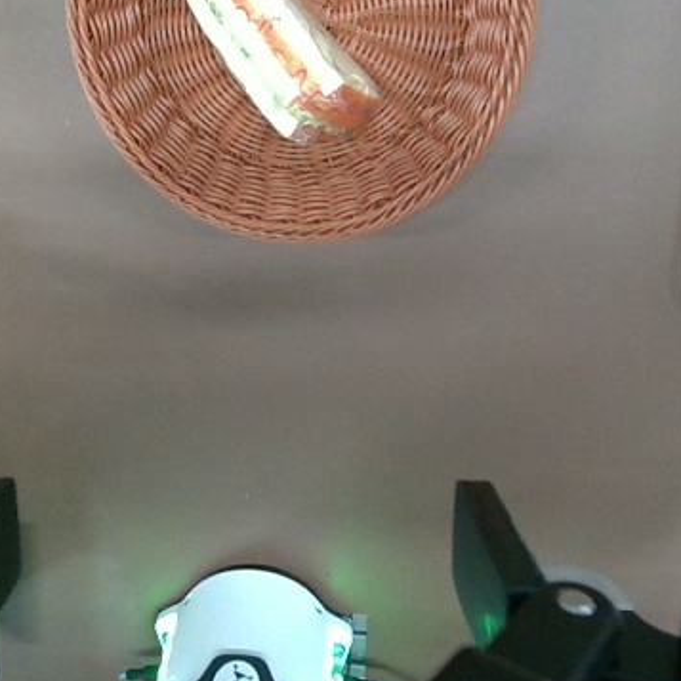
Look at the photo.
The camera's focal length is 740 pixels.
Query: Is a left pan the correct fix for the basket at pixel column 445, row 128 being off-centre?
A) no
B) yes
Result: A) no
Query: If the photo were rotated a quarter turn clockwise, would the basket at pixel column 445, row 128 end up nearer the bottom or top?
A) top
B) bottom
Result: B) bottom
